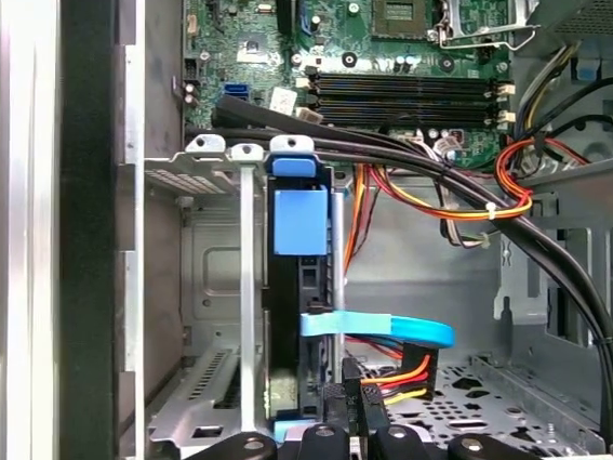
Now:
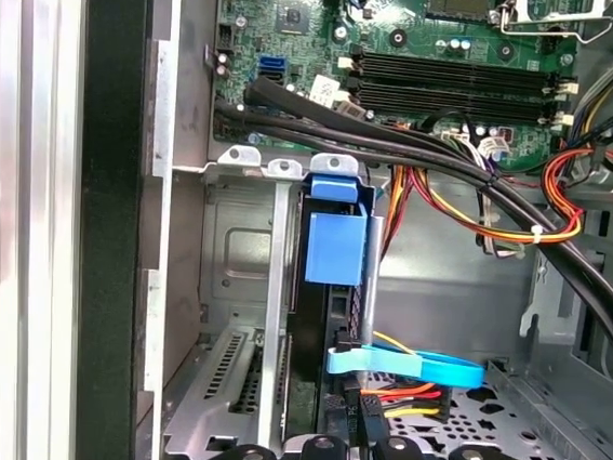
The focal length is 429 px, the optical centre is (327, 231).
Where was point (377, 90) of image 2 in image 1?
[335, 106]
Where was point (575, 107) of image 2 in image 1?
[516, 107]
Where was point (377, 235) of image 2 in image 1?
[339, 210]
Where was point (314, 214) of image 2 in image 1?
[277, 192]
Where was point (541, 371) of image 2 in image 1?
[523, 360]
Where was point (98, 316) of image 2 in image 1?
[78, 296]
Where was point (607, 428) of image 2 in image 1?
[587, 395]
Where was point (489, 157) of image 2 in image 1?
[444, 156]
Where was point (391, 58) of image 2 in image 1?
[345, 77]
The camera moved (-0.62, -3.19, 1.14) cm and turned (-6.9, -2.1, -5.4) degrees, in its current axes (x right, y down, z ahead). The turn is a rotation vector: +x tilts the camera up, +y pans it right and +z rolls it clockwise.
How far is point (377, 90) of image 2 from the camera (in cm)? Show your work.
In image 1: (335, 106)
Lens distortion: small
Corrected for the turn = (335, 106) rotated by (6.9, 2.1, 5.4) degrees = (366, 50)
Shift in y = 50 − 90 = -40 px
Pixels from centre = 50 − 231 = -181 px
Depth = (focal length × move down − pixels from centre × move ahead) / shift = (429 × (-3.19) − (-181) × 1.14) / (-40) = (-1368.51 − (-206.34)) / (-40) = -1162.17 / (-40) = 29.1 cm
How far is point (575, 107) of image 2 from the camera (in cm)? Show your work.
In image 1: (516, 107)
Lens distortion: small
Corrected for the turn = (516, 107) rotated by (6.9, 2.1, 5.4) degrees = (558, 67)
Shift in y = 67 − 107 = -40 px
Pixels from centre = 67 − 231 = -164 px
Depth = (focal length × move down − pixels from centre × move ahead) / shift = (429 × (-3.19) − (-164) × 1.14) / (-40) = (-1368.51 − (-186.96)) / (-40) = -1181.55 / (-40) = 29.5 cm
